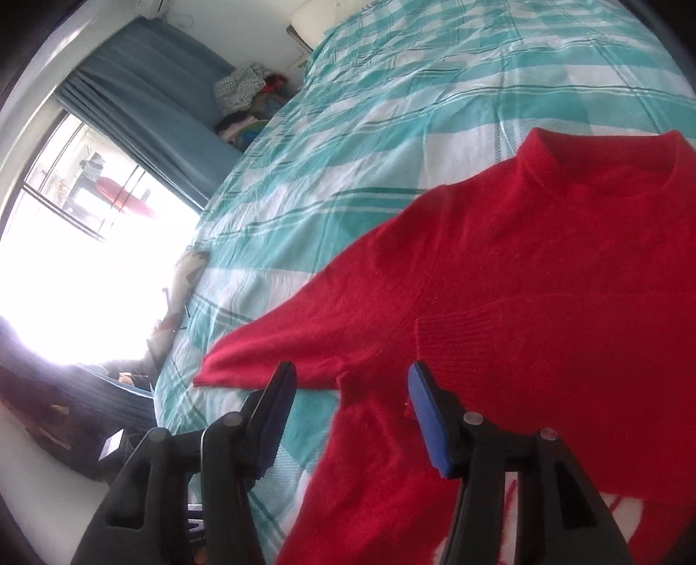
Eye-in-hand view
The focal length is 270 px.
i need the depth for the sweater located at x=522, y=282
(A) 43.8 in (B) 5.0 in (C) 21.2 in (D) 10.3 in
(B) 5.0 in
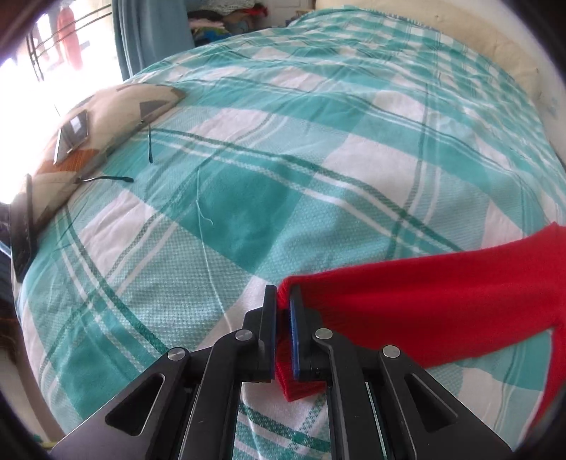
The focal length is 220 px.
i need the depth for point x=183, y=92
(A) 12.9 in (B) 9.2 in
(A) 12.9 in
